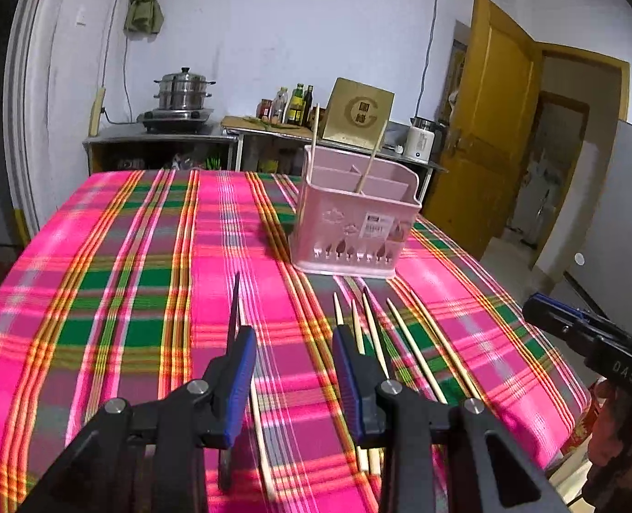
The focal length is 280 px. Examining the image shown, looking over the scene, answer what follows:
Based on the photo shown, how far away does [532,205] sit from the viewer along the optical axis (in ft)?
9.94

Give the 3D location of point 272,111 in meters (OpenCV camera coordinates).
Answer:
(-0.234, -0.836, 1.451)

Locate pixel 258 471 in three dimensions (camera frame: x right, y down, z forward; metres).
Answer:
(-0.035, 0.144, 0.146)

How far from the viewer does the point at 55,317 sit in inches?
7.36

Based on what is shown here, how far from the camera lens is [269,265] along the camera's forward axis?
34.7 cm

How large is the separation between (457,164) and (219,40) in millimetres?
1562

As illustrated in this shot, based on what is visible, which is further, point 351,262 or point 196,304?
point 351,262

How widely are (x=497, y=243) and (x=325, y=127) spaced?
2763 mm

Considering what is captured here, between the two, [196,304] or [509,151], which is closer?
[196,304]

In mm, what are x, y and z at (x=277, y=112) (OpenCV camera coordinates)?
(-206, -827, 1463)

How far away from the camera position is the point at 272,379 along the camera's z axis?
0.704 ft

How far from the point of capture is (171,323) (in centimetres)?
23.3

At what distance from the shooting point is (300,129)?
1298mm

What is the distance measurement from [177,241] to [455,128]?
1.61 metres

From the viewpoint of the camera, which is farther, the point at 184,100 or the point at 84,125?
the point at 184,100

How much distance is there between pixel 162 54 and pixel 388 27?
1370mm

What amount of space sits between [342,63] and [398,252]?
60.92 inches

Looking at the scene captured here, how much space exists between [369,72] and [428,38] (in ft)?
1.79

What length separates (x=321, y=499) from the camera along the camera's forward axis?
136mm

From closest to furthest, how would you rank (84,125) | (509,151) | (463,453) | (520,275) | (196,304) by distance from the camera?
(463,453)
(196,304)
(84,125)
(509,151)
(520,275)

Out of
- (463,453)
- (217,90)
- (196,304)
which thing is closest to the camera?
(463,453)

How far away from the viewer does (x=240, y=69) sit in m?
1.30

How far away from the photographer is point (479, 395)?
0.765 ft
